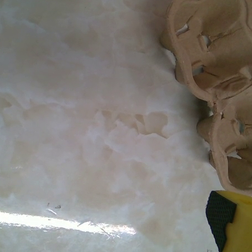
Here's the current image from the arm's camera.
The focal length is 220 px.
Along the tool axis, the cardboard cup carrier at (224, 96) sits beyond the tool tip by 12.9 cm.
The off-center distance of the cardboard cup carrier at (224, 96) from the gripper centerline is 11.9 cm to the right.
